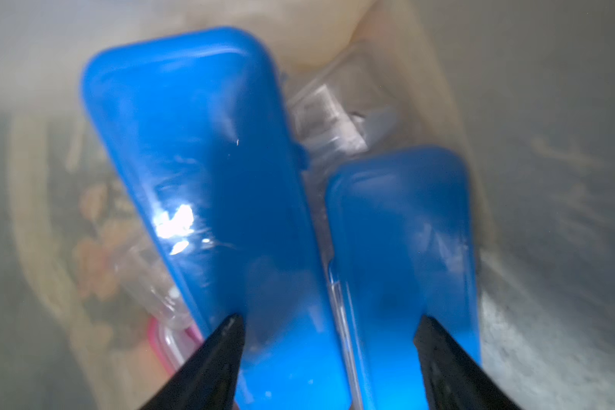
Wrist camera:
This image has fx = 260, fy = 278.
Q: How deep is the blue case at (184, 102) relative to the fingertips, in the gripper's pointing direction?
A: 1.5 cm
Q: In the gripper's own frame, what is the left/right and up/down move toward the blue case at (184, 102)?
A: 4.5 cm to the left; 7.3 cm up
